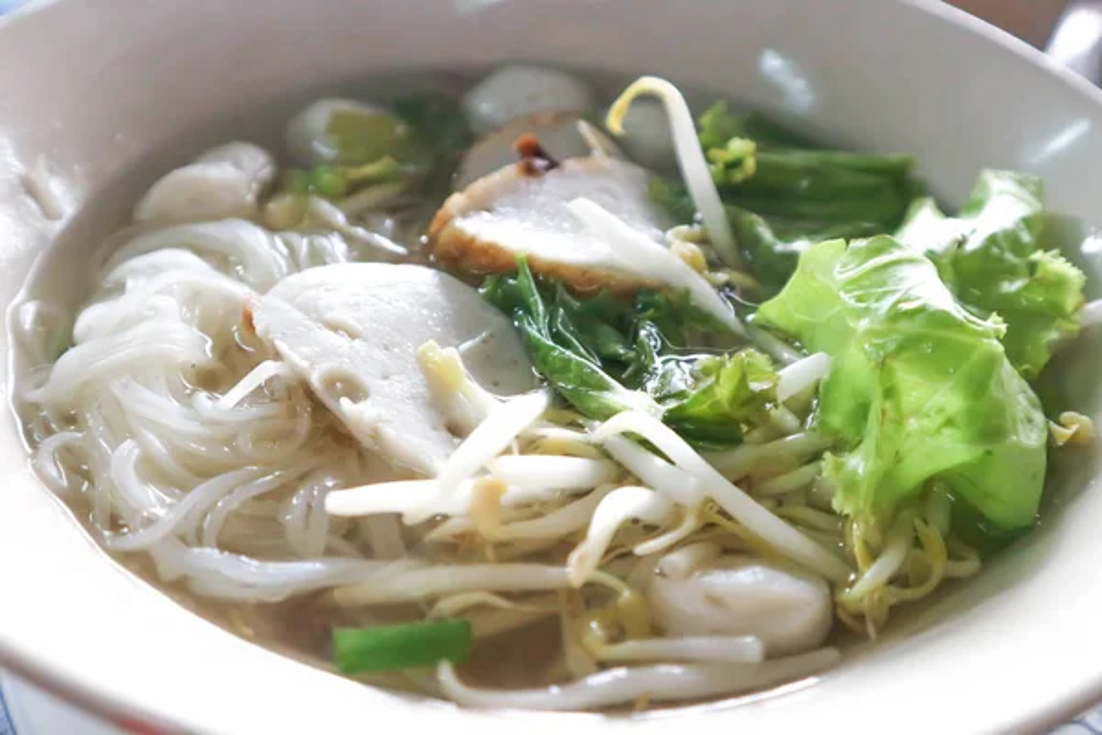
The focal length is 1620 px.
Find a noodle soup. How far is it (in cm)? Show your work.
Position in the image: (553, 390)
Opposite edges: (17, 397), (1082, 419)
Size in the image = √((1082 - 17)² + (419 - 397)²) = 1065 px
Actual size ≈ 17.1 cm
Distance = focal length × actual size / size in the image = 1620 × 17.1 / 1065 = 26.0 cm
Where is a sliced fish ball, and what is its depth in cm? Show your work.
Position in the image: (386, 344)
Opposite edges: (258, 304), (522, 392)
Size in the image = √((522 - 258)² + (392 - 304)²) = 278 px
Actual size ≈ 4.7 cm
Distance = focal length × actual size / size in the image = 1620 × 4.7 / 278 = 27.4 cm
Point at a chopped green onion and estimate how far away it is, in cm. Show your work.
Position in the image: (401, 645)
Opposite edges: (333, 653), (472, 638)
Size in the image = √((472 - 333)² + (653 - 638)²) = 140 px
Actual size ≈ 2.0 cm
Distance = focal length × actual size / size in the image = 1620 × 2.0 / 140 = 23.1 cm
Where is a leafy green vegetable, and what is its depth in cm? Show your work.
Position in the image: (911, 384)
Opposite edges: (809, 248), (1018, 524)
Size in the image = √((1018 - 809)² + (524 - 248)²) = 346 px
Actual size ≈ 5.1 cm
Distance = focal length × actual size / size in the image = 1620 × 5.1 / 346 = 23.9 cm
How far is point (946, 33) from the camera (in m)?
0.322
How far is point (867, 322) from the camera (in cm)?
23.9
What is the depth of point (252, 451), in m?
0.264
